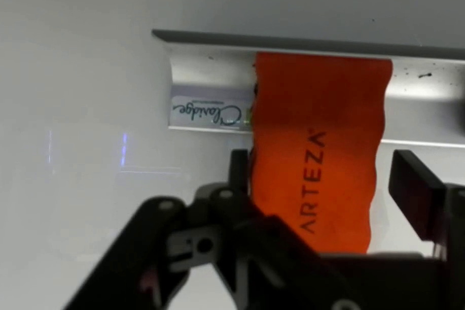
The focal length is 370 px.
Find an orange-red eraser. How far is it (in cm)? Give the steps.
Location: (318, 97)
Endpoints: (251, 149), (375, 157)
Apparent size = sqrt((375 - 251)**2 + (157 - 149)**2) = 124 px
True size ~ 5.1 cm
Distance = focal length * true size / apparent size = 370 * 5.1 / 124 = 15.2 cm
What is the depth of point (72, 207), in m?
0.222
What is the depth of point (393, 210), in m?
0.212
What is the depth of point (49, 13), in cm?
21.4
